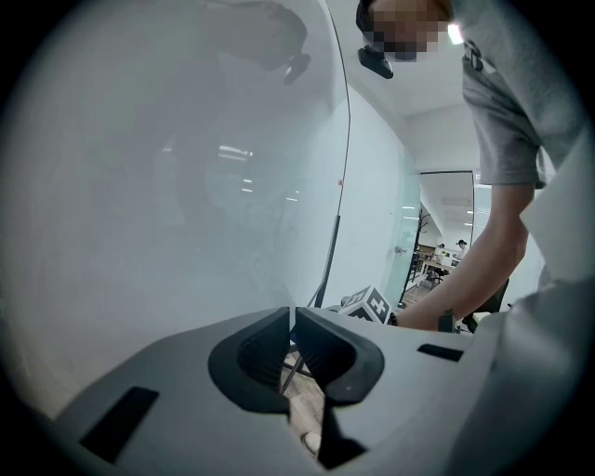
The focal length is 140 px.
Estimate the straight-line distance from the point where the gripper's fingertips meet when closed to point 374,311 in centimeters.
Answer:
17.1

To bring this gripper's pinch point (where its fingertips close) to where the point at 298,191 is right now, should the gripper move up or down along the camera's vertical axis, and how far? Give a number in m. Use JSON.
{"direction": "up", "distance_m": 0.322}

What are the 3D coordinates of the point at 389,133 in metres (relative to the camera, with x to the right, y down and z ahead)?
(1.069, -1.215, 1.208)

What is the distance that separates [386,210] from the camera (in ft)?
4.265

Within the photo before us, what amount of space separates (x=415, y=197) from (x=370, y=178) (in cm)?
119.6

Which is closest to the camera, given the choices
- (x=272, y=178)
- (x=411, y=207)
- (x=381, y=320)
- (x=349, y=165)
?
(x=381, y=320)

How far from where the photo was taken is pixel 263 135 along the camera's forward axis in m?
0.612

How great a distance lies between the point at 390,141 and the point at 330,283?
1669mm

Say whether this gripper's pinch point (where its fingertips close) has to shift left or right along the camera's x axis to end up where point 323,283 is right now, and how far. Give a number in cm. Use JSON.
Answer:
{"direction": "right", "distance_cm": 13.5}

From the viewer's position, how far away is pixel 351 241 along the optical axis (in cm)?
108.5

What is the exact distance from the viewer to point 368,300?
0.709 feet

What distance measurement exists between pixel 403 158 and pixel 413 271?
125.22 inches

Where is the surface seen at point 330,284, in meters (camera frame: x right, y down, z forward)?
(0.269, 0.363, 1.050)

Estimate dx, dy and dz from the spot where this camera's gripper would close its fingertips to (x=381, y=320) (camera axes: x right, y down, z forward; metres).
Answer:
(0.138, 0.087, 0.088)

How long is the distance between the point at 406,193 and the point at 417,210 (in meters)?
0.534

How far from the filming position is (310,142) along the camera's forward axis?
756mm

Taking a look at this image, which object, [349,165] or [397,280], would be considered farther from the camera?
[397,280]

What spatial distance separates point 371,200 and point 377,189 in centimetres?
16.3

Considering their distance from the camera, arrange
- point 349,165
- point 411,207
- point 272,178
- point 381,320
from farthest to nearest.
point 411,207 > point 349,165 > point 272,178 > point 381,320

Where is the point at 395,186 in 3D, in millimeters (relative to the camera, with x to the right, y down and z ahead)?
(1139, -602, 1354)

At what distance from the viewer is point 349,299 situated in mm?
279

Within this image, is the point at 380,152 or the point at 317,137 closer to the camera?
the point at 317,137

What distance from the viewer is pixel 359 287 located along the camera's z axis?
1.270 metres

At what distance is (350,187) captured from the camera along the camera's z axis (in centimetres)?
98.2

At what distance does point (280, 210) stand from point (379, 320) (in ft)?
2.159

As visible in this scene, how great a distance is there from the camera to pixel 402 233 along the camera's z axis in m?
1.492

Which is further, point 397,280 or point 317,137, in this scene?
point 397,280
